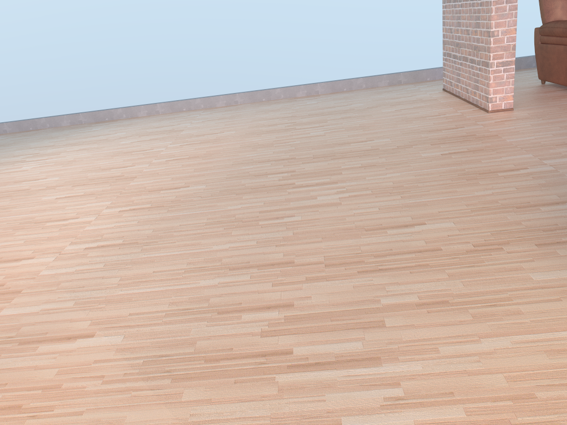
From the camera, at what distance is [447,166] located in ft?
9.75

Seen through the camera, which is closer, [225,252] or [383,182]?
[225,252]

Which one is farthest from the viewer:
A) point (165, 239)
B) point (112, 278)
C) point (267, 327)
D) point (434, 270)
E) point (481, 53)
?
point (481, 53)

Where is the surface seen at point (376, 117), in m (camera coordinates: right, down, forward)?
(0.86, -0.88, 4.55)

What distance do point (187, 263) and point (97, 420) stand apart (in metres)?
0.91

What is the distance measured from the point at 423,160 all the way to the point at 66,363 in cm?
237

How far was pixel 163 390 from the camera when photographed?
1421 mm

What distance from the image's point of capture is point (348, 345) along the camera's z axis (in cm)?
151

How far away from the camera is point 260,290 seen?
74.2 inches

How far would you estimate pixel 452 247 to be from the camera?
2013 mm

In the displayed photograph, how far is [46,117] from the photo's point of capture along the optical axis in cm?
653

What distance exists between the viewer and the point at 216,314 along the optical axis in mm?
1767

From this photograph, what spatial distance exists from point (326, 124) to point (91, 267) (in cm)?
281

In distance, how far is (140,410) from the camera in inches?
53.4

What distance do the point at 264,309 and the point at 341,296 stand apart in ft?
0.92

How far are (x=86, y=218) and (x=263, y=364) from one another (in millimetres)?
1886

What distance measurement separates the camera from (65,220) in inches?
116

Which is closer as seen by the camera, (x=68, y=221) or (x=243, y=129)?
(x=68, y=221)

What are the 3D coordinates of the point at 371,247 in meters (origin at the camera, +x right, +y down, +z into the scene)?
(0.38, 0.15, 2.11)

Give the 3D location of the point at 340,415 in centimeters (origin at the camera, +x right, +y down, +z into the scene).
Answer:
(15, 52, 125)

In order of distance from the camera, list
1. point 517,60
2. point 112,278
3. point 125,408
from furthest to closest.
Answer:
1. point 517,60
2. point 112,278
3. point 125,408

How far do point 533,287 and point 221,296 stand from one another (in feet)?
3.64

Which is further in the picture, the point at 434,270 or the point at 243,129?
the point at 243,129
